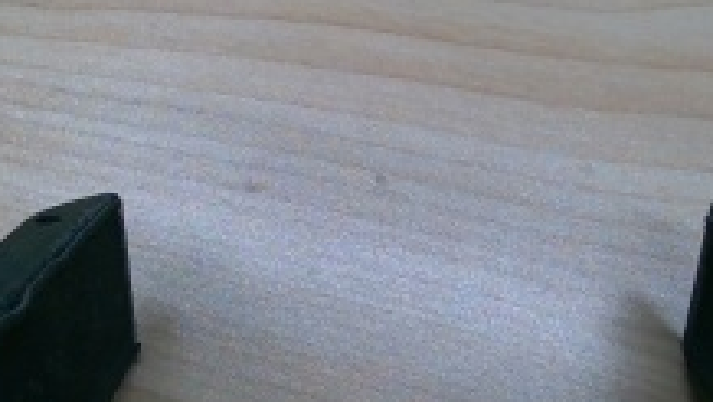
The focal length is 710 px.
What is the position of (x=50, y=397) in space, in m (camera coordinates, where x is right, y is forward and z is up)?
(-0.030, 0.069, -0.019)

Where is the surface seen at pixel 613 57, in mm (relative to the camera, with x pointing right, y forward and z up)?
(45, 126, 25)

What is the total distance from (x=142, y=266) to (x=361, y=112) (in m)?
0.04

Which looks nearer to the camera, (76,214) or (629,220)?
(76,214)

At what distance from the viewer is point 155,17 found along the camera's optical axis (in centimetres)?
12.9

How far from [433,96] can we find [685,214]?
4.4 cm

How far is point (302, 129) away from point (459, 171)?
27mm

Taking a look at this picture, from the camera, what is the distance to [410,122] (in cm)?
11.9

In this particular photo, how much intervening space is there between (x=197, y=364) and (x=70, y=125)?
0.05 metres

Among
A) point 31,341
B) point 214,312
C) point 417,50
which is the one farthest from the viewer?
point 417,50

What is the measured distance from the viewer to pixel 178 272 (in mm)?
106

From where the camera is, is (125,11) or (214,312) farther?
(125,11)

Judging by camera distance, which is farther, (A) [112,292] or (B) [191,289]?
(B) [191,289]

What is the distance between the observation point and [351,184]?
0.11 meters

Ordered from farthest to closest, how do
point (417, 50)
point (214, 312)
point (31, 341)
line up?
1. point (417, 50)
2. point (214, 312)
3. point (31, 341)

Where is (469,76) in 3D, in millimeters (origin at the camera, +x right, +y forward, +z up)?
(19, 124, 21)

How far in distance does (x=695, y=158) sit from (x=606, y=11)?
1.30 inches

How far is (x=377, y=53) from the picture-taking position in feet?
0.41

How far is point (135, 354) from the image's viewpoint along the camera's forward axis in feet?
0.33

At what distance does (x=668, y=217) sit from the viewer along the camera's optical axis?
11.1 cm

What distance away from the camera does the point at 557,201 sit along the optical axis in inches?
4.43

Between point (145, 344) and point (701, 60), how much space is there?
105 mm

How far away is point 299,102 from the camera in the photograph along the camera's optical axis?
0.12m
